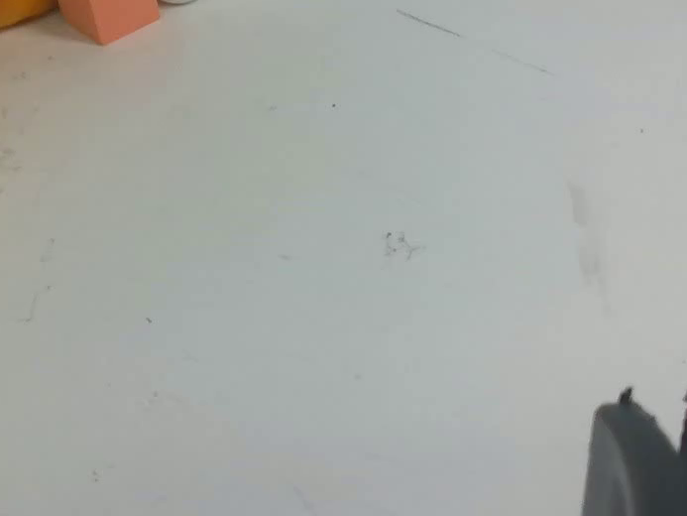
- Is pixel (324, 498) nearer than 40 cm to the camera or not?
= yes
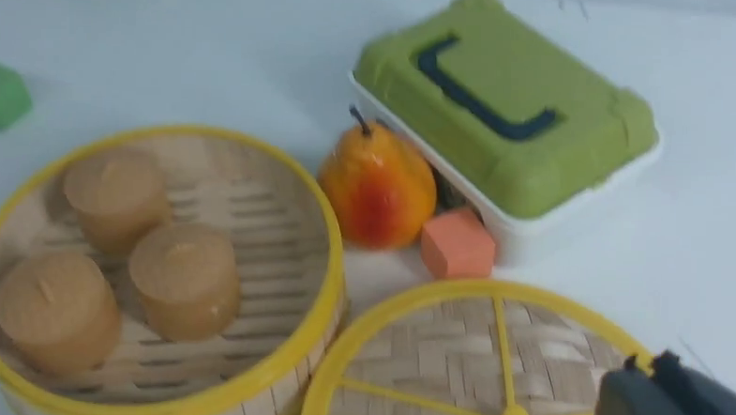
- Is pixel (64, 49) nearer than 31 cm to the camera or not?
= no
